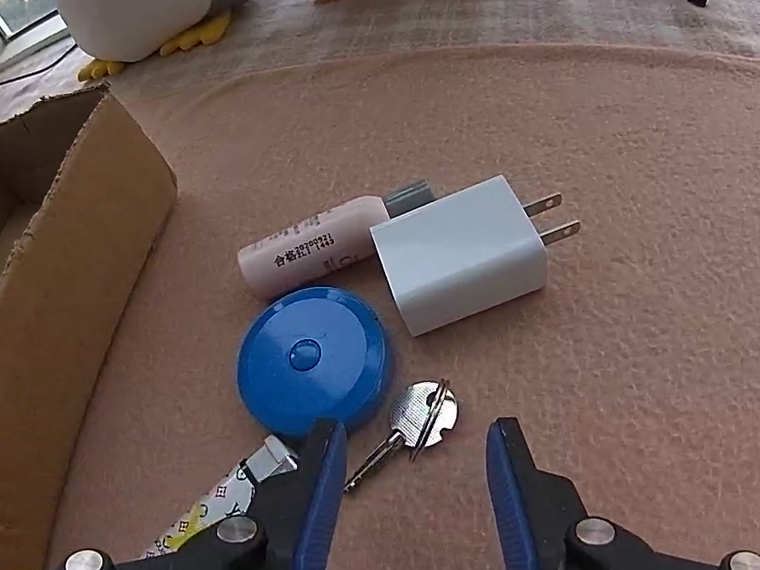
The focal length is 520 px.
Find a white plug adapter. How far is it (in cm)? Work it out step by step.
Pixel: (470, 251)
Edges: (459, 191), (502, 302)
Apparent size = √((502 - 459)² + (302 - 191)²) = 119 px
Actual size ≈ 3.7 cm
Depth = focal length × actual size / apparent size = 520 × 3.7 / 119 = 16.2 cm
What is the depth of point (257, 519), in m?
0.08
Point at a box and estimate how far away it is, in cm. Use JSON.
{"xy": [41, 221], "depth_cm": 14.3}
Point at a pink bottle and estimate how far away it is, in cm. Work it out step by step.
Pixel: (330, 240)
Edges: (244, 279), (433, 195)
Apparent size = √((433 - 244)² + (279 - 195)²) = 207 px
Actual size ≈ 7.0 cm
Depth = focal length × actual size / apparent size = 520 × 7.0 / 207 = 17.6 cm
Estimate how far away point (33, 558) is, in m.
0.14
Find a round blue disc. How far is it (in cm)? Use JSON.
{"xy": [316, 353], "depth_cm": 15.5}
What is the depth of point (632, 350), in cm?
14.8
